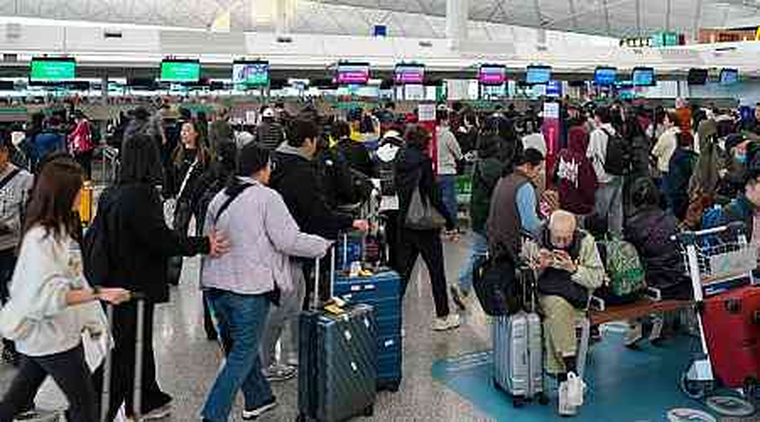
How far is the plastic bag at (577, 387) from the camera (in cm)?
450.6
